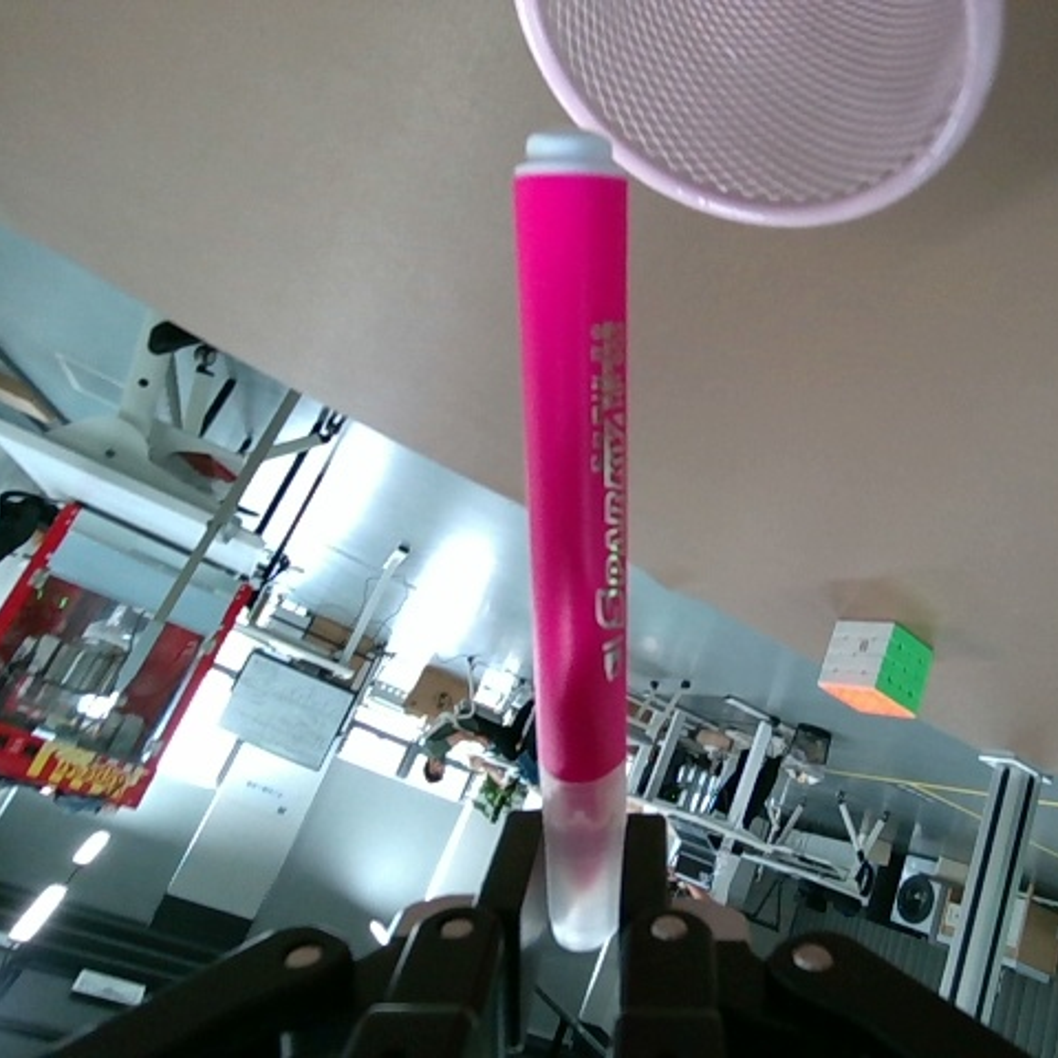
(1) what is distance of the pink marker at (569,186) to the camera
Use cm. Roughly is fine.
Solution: Estimated at 10 cm.
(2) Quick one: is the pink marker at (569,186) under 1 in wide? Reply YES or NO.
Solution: YES
